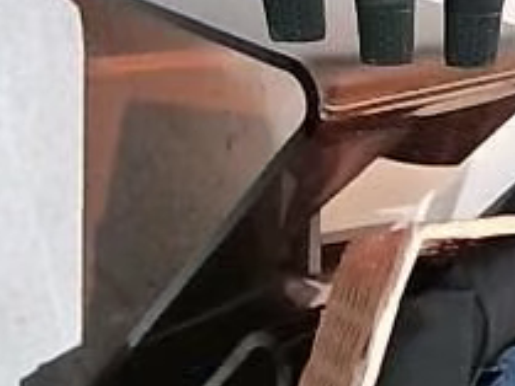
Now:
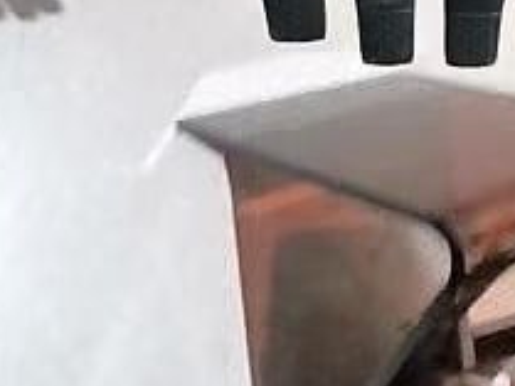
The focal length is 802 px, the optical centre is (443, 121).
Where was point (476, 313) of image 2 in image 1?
[327, 218]
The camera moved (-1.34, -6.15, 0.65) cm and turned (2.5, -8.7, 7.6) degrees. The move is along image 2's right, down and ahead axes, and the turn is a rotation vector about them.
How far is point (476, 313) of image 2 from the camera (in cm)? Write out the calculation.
In image 1: (327, 218)
Lens distortion: small
Without the rotation = (327, 218) rotated by (-2.5, 8.7, -7.6) degrees = (465, 259)
Disparity in y = 259 - 313 = -54 px
Pixels from centre = 259 - 121 = 138 px
Depth = (focal length × move down - pixels from centre × move ahead) / disparity = (802 × (-6.15) - 138 × 0.65) / (-54) = (-4932.3 - 89.7) / (-54) = -5022 / (-54) = 93.0 cm
